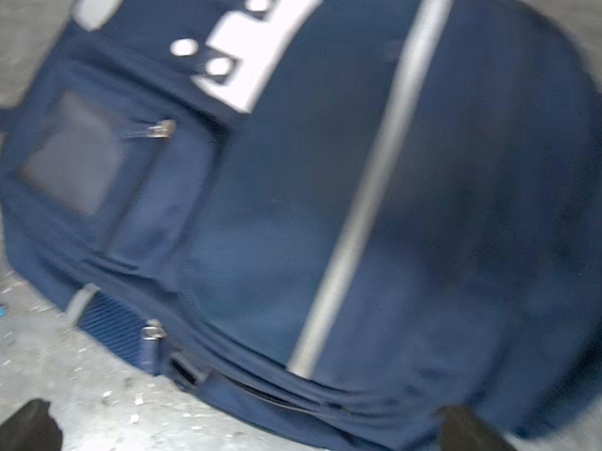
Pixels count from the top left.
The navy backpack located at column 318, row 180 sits 6 inches from the gripper's fingertips.
